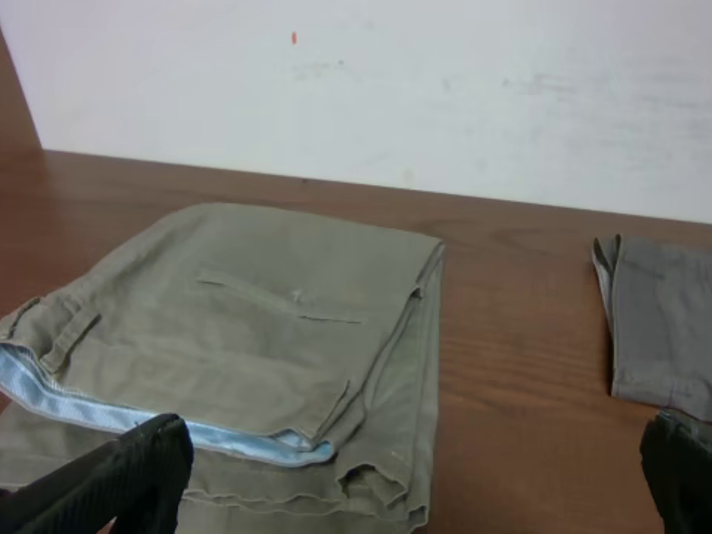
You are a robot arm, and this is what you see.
> If the right side of the image is trimmed away right up to the gripper, is the welt pocket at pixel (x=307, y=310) removed?
No
> Is the grey cloth at pixel (x=248, y=324) most distant from the right or left edge of the photo?
Right
> Would a small rightward shift of the gripper, as seen by the wrist camera, take it away from or toward the welt pocket?
Away from
